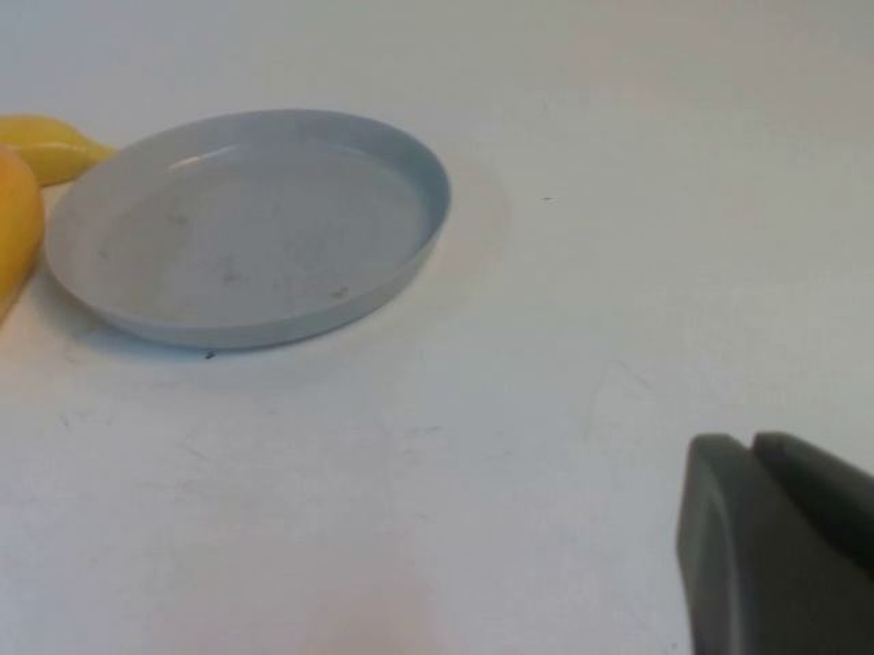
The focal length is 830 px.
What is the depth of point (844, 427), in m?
0.315
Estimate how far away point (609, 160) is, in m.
0.471
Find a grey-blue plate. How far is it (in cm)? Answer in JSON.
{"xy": [247, 224], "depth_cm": 42.1}
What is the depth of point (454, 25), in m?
0.633
